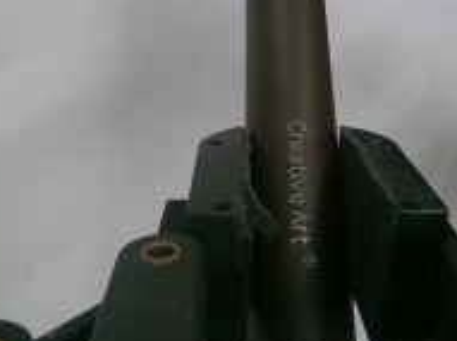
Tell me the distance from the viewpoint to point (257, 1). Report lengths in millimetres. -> 107 millimeters.
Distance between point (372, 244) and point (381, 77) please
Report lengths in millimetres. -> 212 millimeters.
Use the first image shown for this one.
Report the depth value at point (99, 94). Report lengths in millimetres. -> 182 millimeters.
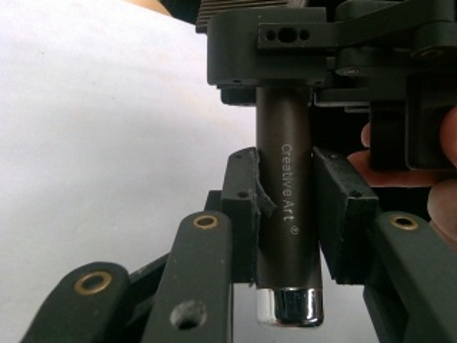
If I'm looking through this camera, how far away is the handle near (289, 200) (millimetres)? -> 90 millimeters.
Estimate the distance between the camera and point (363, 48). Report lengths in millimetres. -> 73 millimeters.
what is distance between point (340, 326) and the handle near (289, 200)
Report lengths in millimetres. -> 144 millimeters.
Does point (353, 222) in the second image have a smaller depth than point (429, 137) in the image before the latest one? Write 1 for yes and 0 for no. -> 1
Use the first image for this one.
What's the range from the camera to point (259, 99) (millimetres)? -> 98 millimeters.
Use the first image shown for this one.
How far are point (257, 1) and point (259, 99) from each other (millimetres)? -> 24 millimeters.
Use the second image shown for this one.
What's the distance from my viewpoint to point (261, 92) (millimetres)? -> 102 millimeters.
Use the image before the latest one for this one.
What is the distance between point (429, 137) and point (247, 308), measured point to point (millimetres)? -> 214 millimeters.
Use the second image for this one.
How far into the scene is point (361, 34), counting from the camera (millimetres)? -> 71 millimeters.
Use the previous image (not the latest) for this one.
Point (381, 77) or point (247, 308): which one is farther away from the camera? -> Point (381, 77).
